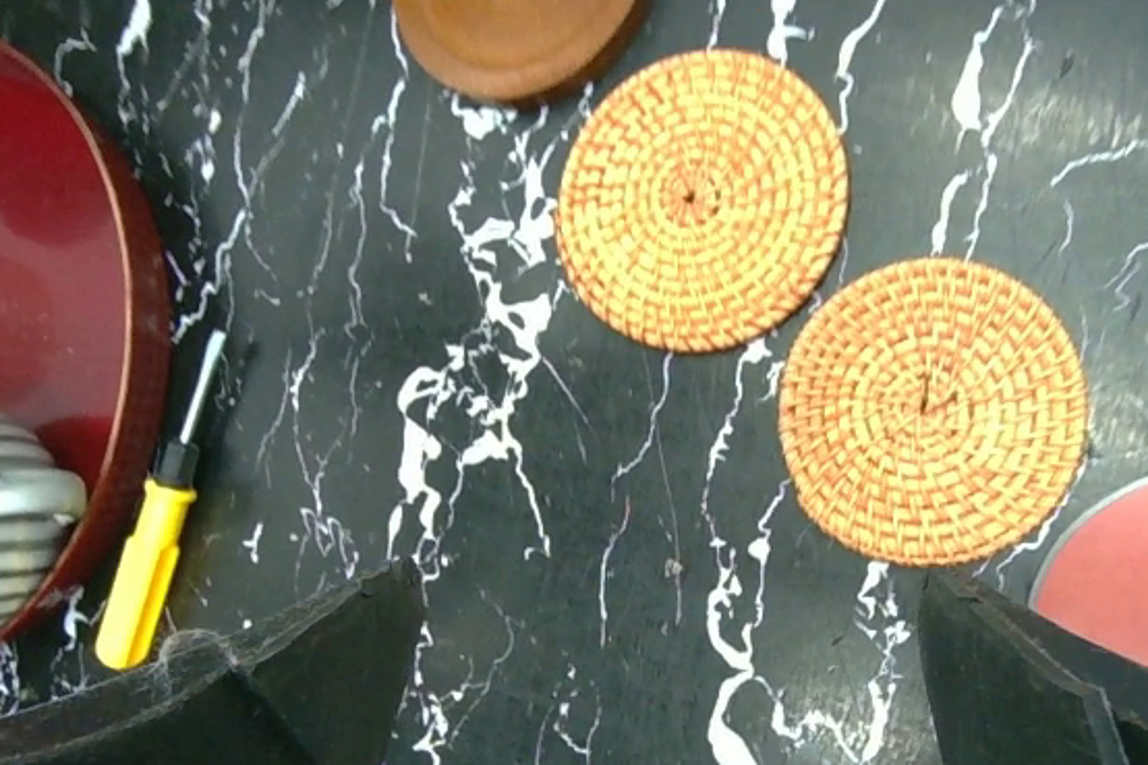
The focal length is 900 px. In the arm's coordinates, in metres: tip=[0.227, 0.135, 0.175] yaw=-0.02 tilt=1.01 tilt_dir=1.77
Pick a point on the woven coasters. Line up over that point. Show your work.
Woven coasters: at (933, 409)
Where the gripper would land: (832, 576)
Error right in the image ~ 0.035 m
Error up in the image ~ 0.053 m
Image right, in the arm's axes = (cos(yaw), sin(yaw)) = (cos(-0.02), sin(-0.02)) = (1.000, -0.020)
Image up, in the arm's axes = (-sin(yaw), cos(yaw)) = (0.020, 1.000)
Move = error right * image right + error up * image up = 0.035 * (1.000, -0.020) + 0.053 * (0.020, 1.000) = (0.036, 0.052) m
Target = tip + move = (0.227, 0.135) + (0.036, 0.052) = (0.263, 0.187) m
Distance to move = sqrt(0.036**2 + 0.052**2) = 0.063 m
Lined up before moving (within 0.02 m)? 0.063 >= 0.02, so no
